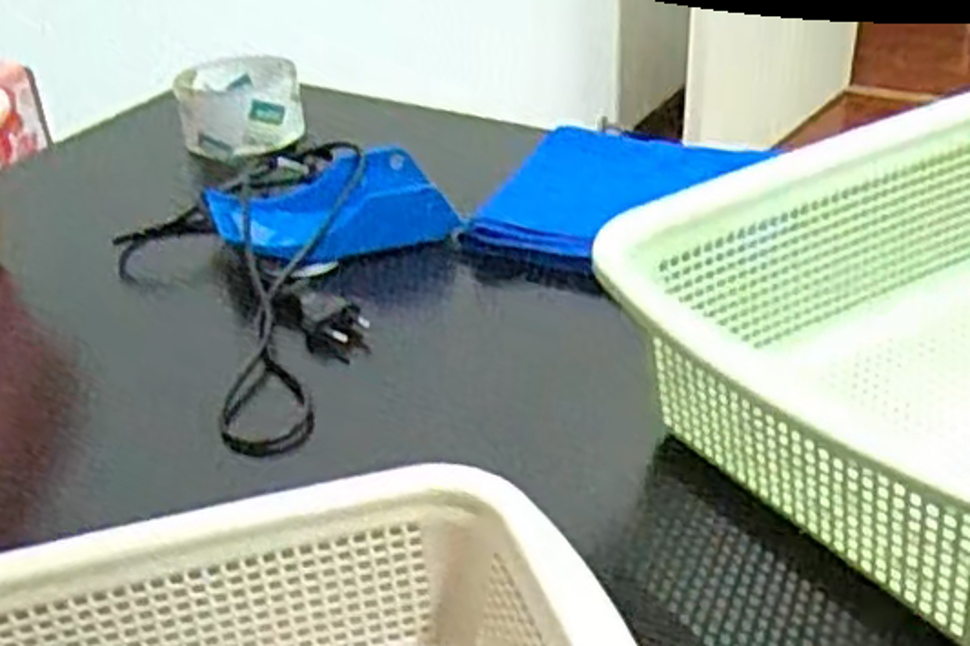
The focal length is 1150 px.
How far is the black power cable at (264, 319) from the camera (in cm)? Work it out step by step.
Edges: (264, 155), (262, 458)
Real size: about 18.4 cm
Apparent size = sqrt((264 - 262)^2 + (458 - 155)^2) = 303 px
Distance = focal length * real size / apparent size = 1150 * 18.4 / 303 = 69.8 cm
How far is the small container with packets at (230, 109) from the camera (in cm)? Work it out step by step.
Edges: (177, 108), (303, 108)
Real size: about 9.6 cm
Apparent size = 303 - 177 = 126 px
Distance = focal length * real size / apparent size = 1150 * 9.6 / 126 = 87.6 cm
